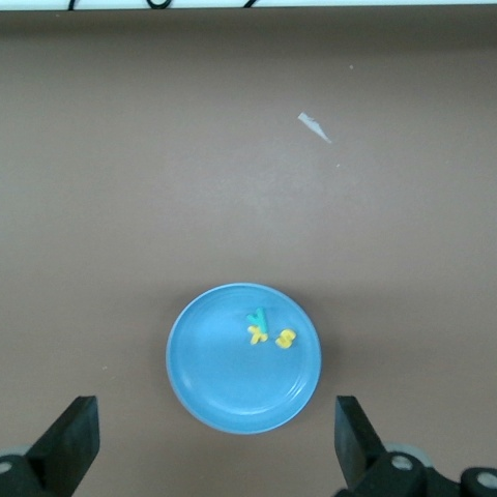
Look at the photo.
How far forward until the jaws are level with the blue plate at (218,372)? 0.36 m
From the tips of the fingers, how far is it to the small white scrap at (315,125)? 0.43 m
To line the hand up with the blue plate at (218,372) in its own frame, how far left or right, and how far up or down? left by 0.02 m, then down by 0.13 m
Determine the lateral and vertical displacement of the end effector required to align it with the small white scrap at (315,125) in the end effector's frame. right by 0.10 m, then up by 0.19 m
